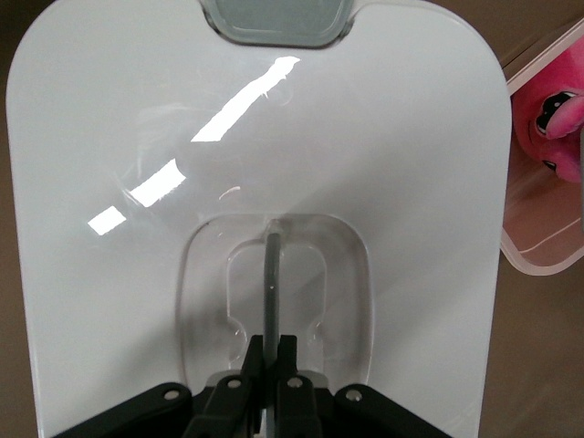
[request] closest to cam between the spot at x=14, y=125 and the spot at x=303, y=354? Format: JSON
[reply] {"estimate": "spot at x=14, y=125"}
